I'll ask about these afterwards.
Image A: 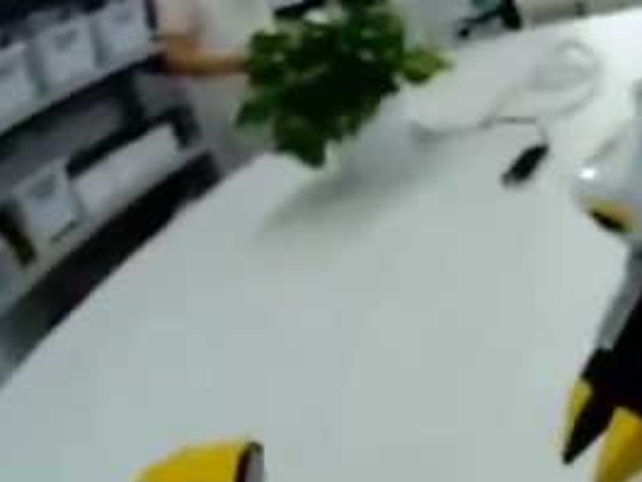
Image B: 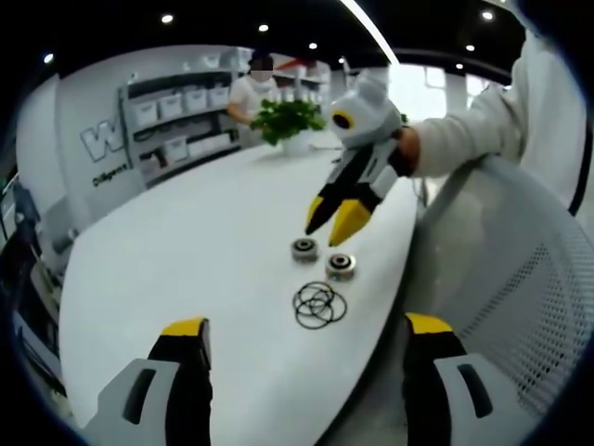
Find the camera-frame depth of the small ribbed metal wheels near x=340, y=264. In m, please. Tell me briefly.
Close to 0.256 m.
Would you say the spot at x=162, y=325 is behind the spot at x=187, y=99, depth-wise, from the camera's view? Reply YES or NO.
NO.
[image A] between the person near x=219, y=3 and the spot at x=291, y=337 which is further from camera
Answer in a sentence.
The person near x=219, y=3 is further away.
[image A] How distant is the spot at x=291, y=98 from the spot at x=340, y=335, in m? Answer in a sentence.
They're about 0.423 m apart.
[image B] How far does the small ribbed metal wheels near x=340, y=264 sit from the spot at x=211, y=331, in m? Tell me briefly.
Close to 0.187 m.
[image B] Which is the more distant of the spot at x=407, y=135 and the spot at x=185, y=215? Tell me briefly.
Farther: the spot at x=185, y=215
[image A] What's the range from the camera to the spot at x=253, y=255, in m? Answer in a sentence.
The depth is 0.827 m.
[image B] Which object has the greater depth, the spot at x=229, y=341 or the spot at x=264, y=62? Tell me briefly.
Farther: the spot at x=264, y=62
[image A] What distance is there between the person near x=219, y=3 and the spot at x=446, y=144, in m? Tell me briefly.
Estimated: 0.997 m.
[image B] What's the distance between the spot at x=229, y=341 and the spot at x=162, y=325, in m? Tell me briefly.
Roughly 0.109 m.
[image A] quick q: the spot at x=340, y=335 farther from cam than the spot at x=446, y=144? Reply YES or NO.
NO.
